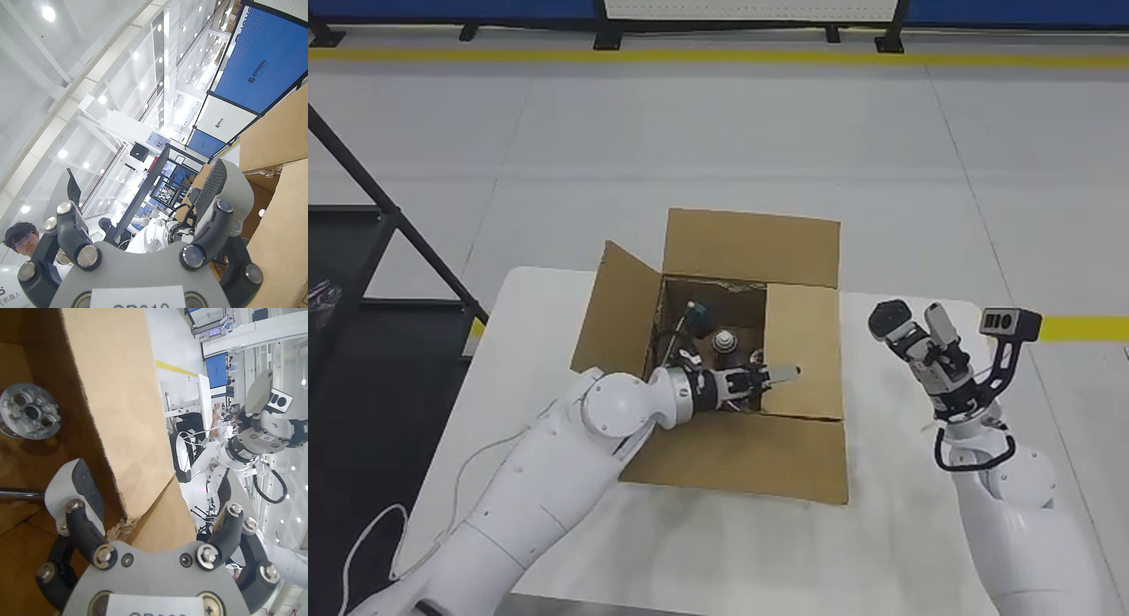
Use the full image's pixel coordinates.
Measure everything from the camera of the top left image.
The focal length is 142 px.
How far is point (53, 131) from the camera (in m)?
3.69
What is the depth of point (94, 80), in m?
3.82
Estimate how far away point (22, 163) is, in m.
3.54
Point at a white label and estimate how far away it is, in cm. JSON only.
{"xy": [140, 298], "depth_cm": 4.9}
